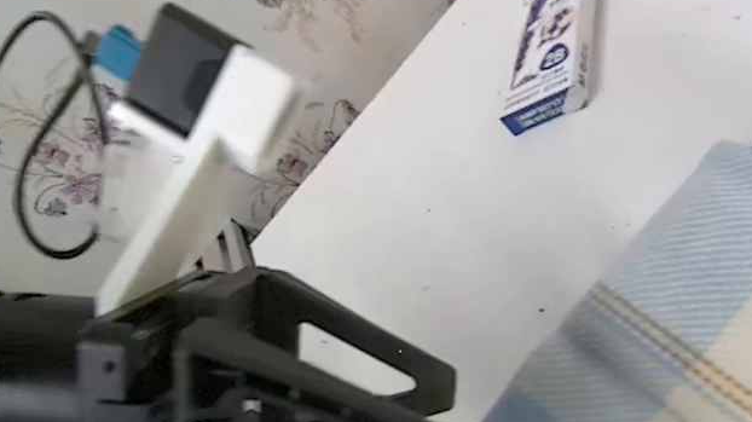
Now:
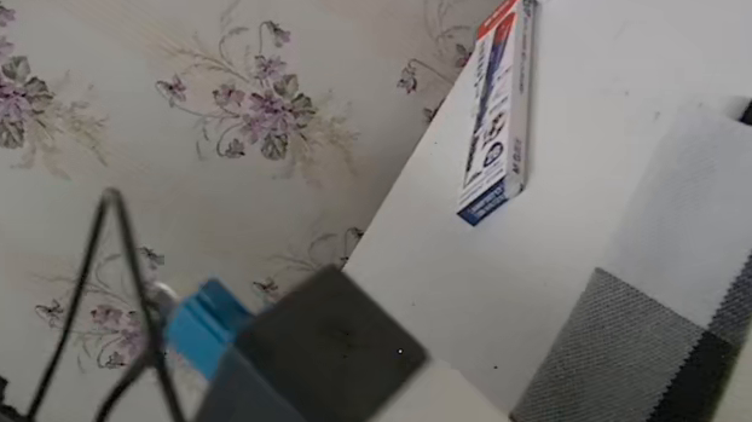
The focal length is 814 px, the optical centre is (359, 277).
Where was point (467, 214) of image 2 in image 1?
[511, 122]
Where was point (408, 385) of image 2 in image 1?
moved
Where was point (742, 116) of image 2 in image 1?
out of view
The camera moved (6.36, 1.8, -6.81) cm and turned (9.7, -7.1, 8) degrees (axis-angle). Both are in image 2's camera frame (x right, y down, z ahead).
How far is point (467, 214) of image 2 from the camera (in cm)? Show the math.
Match in image 1: (511, 122)
Lens distortion: small, but non-square pixels can throw off triangulation
Depth ≈ 51.0 cm
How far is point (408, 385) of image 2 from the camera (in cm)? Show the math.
Match in image 1: it moved, so can't triangulate
Depth ≈ 12.3 cm
